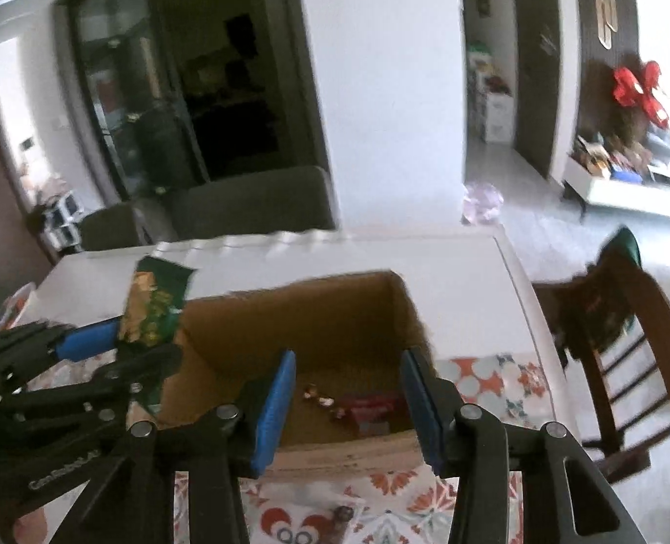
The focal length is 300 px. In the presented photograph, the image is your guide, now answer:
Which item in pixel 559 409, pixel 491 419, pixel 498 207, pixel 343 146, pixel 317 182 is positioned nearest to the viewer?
pixel 491 419

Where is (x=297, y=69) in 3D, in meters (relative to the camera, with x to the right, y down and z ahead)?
(-0.168, -0.860, 1.061)

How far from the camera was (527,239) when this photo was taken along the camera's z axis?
1567mm

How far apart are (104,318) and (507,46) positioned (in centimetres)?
382.6

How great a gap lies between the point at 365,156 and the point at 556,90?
1933mm

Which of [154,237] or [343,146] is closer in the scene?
[343,146]

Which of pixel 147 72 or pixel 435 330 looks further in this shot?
pixel 147 72

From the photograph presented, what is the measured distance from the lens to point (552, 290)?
43.1 centimetres

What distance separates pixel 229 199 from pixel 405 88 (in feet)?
2.778

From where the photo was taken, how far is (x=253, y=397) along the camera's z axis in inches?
3.29

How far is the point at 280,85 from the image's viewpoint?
123.3cm

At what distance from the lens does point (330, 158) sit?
4.120 feet

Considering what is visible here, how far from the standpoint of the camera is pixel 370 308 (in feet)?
0.943

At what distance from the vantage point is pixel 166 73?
1.090 metres

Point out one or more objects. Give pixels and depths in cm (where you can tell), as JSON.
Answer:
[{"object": "clear wrapper", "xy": [324, 518]}, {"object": "cardboard box", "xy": [294, 328], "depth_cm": 29.7}]

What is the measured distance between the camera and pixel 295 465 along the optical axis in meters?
0.183

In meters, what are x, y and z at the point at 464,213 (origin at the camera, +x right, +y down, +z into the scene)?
(0.699, -0.320, 1.509)

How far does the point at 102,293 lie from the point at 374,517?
72.8cm
